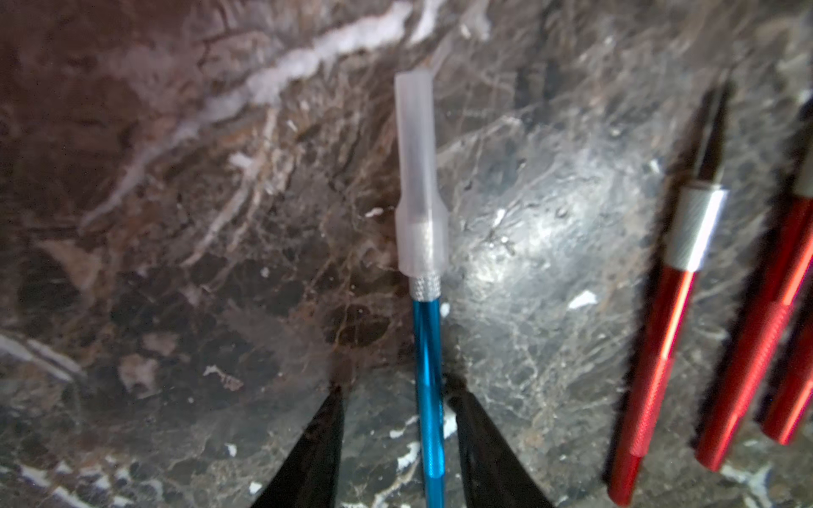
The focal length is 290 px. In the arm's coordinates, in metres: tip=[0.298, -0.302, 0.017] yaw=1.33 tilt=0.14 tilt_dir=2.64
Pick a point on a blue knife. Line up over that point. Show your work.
Blue knife: at (427, 374)
Spot straight below the gripper: (399, 401)
Offset right in the image ≈ 0.008 m
Offset up in the image ≈ 0.016 m
Image right, in the arm's axes = (cos(yaw), sin(yaw)) = (cos(1.33), sin(1.33)) = (0.238, 0.971)
Image up, in the arm's axes = (-sin(yaw), cos(yaw)) = (-0.971, 0.238)
Move = offset right × image right + offset up × image up = 0.008 × (0.238, 0.971) + 0.016 × (-0.971, 0.238) = (-0.014, 0.012) m
Goal = tip + move = (0.298, -0.302) + (-0.014, 0.012) = (0.284, -0.290) m
Distance to move = √((-0.014)² + 0.012²) = 0.018 m
Lined up before moving (within 0.02 m)? 0.018 < 0.02, so yes
